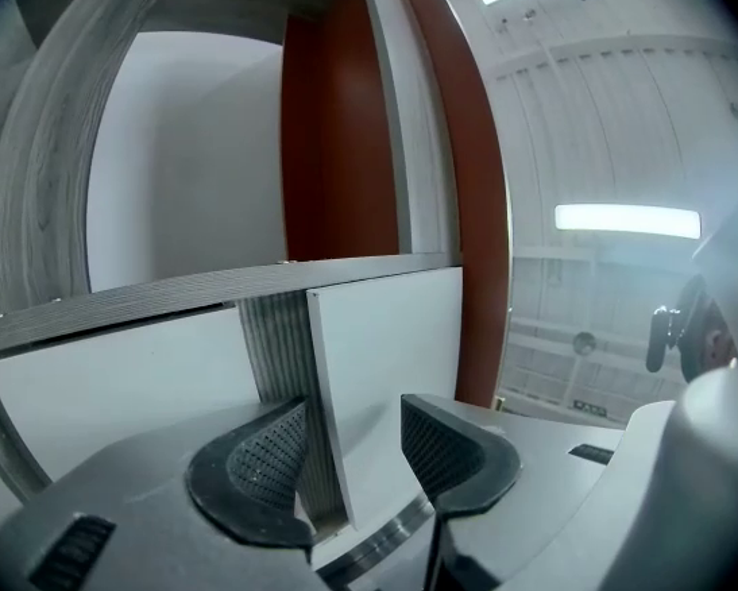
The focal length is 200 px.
real distance pixel [192, 338] to pixel [476, 274]	197mm
deeper of pixel [348, 309] and pixel [420, 184]	pixel [420, 184]
range pixel [348, 309] to pixel [274, 182]	308mm
pixel [274, 182] camera depth	285mm
range to pixel [476, 274]	168mm
farther one between pixel [289, 252] and pixel [192, 338]	pixel [289, 252]
pixel [223, 151] distance from lens	233mm
pixel [289, 252] to pixel [223, 151] straight line	201mm
